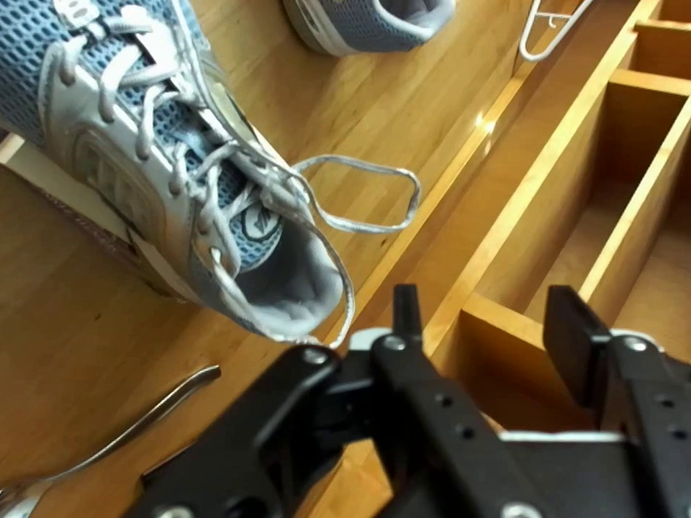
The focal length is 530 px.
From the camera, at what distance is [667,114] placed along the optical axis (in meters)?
0.471

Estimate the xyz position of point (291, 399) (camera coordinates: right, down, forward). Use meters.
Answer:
(-0.010, 0.027, 0.104)

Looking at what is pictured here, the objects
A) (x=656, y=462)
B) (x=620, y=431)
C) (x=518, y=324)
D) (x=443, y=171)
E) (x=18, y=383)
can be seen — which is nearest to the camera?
(x=656, y=462)

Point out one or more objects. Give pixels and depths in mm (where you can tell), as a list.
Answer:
- metal utensil (158, 410): 433 mm
- loose lace (351, 302)

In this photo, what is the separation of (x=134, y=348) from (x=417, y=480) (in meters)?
0.358

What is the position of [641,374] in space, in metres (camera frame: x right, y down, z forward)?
(0.061, 0.024, 0.104)

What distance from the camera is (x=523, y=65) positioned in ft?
2.216

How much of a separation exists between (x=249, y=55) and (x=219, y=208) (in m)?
0.202

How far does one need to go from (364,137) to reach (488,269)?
177mm

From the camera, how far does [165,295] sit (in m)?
0.397

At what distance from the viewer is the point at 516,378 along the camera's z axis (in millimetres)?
467

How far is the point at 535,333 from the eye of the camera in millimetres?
384

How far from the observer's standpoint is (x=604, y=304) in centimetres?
43.6

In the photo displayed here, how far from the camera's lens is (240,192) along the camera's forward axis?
247 millimetres

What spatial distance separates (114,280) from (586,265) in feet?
1.465

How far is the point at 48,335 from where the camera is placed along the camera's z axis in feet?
1.152

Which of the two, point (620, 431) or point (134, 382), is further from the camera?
point (134, 382)

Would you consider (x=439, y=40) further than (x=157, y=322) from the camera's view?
Yes
